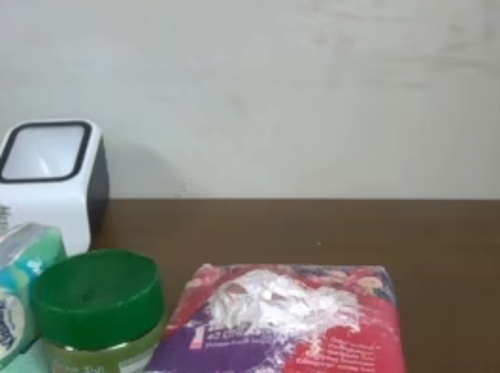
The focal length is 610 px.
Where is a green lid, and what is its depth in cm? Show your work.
Location: (95, 298)
Edge pixels: (37, 315), (159, 284)
Size in the image = √((159 − 37)² + (315 − 284)²) = 126 px
Actual size ≈ 6.2 cm
Distance from the camera = focal length × actual size / size in the image = 610 × 6.2 / 126 = 30.0 cm
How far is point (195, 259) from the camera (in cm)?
52.2
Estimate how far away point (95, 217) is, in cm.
54.2
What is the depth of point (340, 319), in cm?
32.5
